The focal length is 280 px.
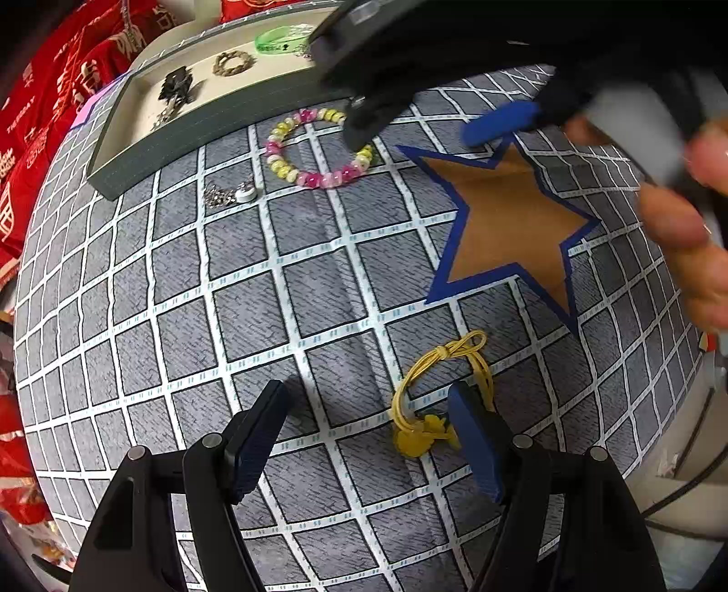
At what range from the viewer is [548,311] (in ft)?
0.414

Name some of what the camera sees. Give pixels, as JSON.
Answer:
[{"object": "yellow cord", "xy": [437, 392]}]

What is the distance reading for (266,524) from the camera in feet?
0.309

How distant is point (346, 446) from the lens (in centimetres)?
10.6

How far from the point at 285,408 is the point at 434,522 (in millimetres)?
85

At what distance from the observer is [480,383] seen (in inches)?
4.54

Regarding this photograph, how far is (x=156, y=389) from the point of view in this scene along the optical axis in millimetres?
105

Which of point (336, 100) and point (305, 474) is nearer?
point (305, 474)

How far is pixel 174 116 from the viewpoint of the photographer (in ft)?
0.470

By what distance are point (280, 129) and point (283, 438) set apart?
171 millimetres

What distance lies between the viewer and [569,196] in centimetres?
14.8

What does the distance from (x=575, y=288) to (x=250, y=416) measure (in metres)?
0.173

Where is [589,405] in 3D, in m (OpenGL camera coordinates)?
(0.126, -0.053, -0.116)

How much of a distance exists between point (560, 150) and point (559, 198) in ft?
0.203

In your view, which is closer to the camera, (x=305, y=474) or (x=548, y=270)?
(x=305, y=474)

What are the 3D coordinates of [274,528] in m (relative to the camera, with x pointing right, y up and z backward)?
(-0.042, -0.098, -0.094)

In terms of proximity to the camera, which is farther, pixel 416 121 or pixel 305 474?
pixel 416 121

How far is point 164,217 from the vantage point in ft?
0.407
